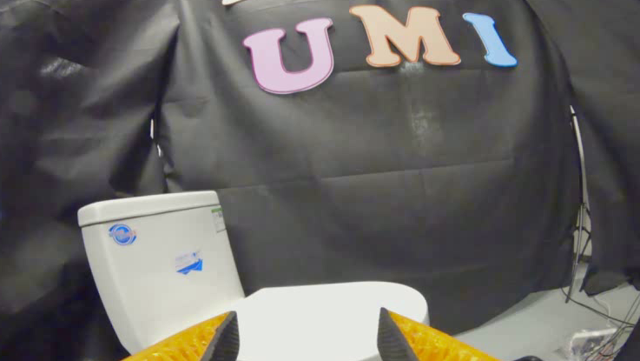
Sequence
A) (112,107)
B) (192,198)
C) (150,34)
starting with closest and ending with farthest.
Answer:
(192,198)
(112,107)
(150,34)

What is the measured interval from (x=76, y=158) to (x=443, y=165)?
1.029 metres

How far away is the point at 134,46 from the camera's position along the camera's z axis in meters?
0.726

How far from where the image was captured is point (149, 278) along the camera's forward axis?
0.426 metres

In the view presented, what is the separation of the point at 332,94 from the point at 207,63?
489mm

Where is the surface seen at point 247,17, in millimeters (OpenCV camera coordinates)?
(-268, -718, 893)

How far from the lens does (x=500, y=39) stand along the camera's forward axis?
2.659ft

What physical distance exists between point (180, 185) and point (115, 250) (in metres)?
0.510

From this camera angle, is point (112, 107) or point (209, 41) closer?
point (112, 107)

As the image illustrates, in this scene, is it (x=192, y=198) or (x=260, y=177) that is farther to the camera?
(x=260, y=177)

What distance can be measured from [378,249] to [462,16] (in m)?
1.046

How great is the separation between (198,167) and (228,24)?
647 millimetres

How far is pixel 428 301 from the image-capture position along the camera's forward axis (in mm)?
819

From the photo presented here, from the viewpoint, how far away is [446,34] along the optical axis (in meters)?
0.827

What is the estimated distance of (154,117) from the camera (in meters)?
0.866

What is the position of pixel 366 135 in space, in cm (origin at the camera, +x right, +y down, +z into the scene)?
(14.1, -15.8, 84.5)

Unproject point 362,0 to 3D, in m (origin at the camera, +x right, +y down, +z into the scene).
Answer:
(0.157, -0.764, 0.837)

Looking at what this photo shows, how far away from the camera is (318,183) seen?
0.855 metres

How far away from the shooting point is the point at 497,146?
80.9cm

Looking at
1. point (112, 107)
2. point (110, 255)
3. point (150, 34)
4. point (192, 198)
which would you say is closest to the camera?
point (110, 255)

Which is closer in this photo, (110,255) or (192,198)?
(110,255)

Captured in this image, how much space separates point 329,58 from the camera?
33.50 inches

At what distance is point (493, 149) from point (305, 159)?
0.618m
